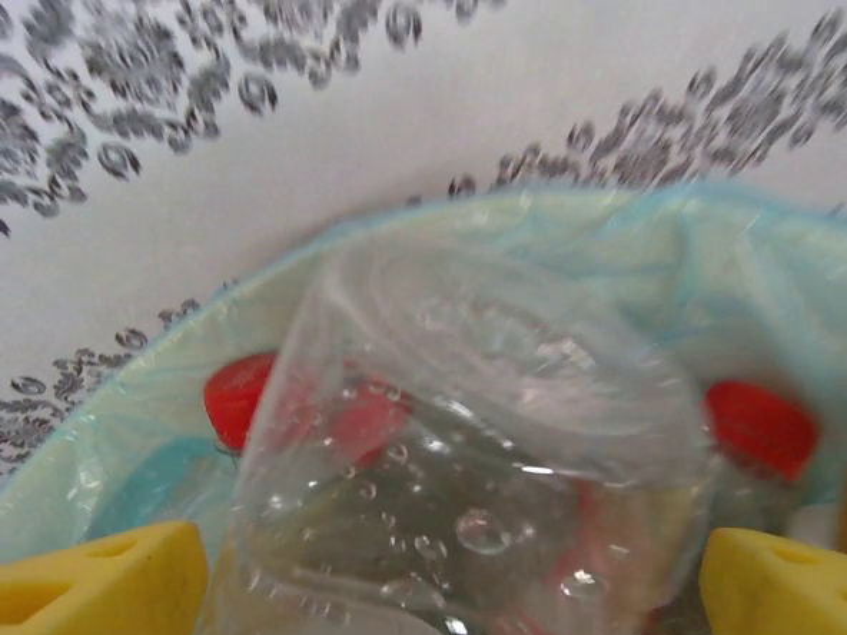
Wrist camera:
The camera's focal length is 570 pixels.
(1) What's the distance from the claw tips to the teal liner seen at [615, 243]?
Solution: 3.7 in
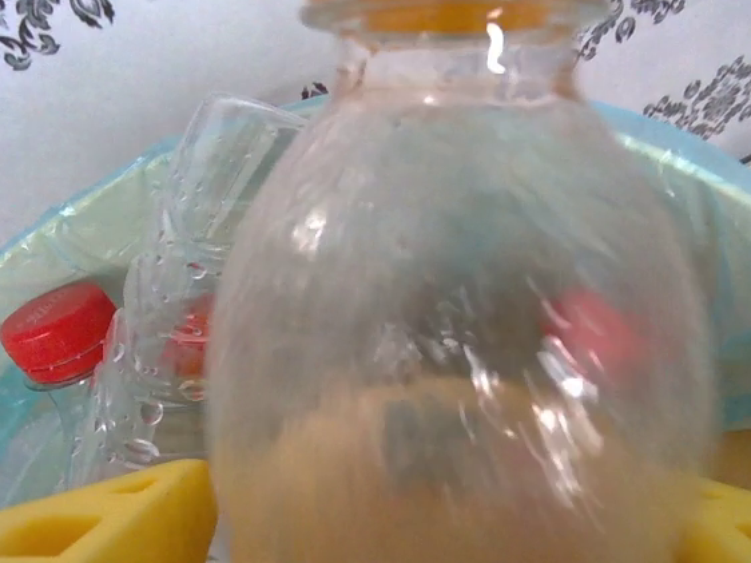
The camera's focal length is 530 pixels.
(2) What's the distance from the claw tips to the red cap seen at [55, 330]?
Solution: 4.9 in
